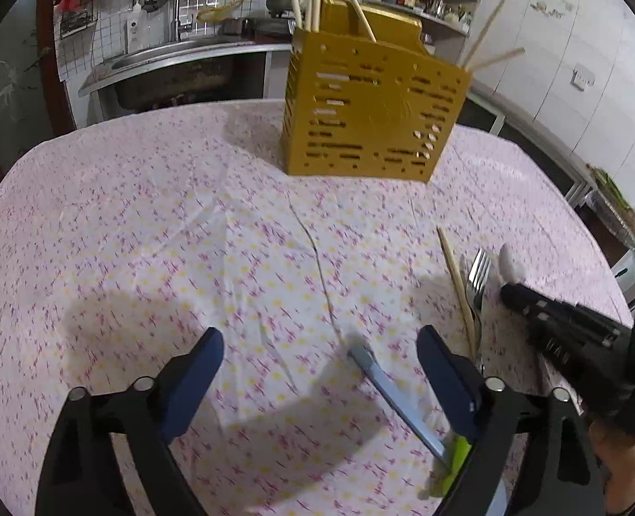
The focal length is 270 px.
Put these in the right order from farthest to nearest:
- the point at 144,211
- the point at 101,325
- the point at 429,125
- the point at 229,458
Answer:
the point at 429,125 > the point at 144,211 > the point at 101,325 > the point at 229,458

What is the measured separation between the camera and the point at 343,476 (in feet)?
0.322

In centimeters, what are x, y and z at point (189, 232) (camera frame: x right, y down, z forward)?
(-9.0, -1.8, 17.2)

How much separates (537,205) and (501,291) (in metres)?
0.228

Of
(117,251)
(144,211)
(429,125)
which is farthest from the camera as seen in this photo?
(429,125)

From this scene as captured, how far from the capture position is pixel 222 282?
153mm

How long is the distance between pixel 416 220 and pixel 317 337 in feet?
0.442

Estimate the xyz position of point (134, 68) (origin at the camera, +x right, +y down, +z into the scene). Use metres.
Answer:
(-0.500, -0.519, 0.452)

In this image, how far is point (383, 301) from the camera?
0.532 ft

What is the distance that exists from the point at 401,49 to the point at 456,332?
206 mm

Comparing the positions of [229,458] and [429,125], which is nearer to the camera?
[229,458]

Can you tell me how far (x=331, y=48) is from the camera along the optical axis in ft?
0.463

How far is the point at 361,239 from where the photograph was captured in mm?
192

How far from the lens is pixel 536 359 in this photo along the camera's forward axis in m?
0.147

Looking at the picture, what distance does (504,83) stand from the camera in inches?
43.88

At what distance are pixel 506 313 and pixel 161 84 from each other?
0.974 metres

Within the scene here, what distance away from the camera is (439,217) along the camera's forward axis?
223mm

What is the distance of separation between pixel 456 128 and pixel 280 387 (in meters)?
0.484

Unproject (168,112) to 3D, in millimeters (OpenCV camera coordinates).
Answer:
(-204, -199, 283)

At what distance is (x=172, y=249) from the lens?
16.1 cm

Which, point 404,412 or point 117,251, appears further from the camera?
point 117,251

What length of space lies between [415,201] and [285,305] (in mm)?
156

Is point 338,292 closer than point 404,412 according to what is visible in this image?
No
